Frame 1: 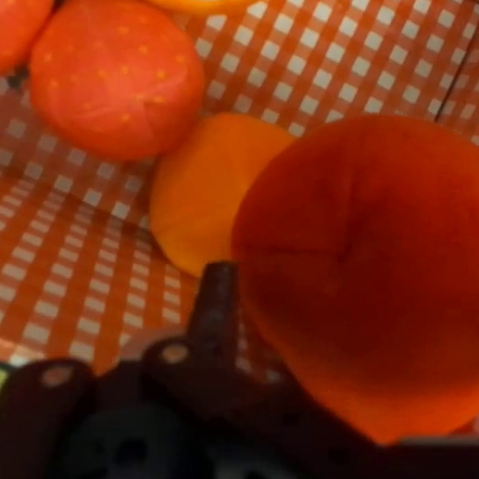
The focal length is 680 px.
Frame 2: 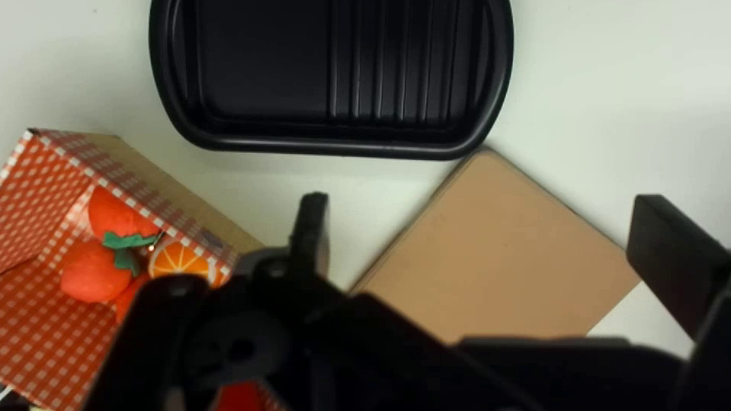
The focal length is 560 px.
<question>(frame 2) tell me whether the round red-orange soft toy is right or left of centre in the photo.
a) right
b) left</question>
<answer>b</answer>
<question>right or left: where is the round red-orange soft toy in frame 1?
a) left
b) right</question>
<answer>a</answer>
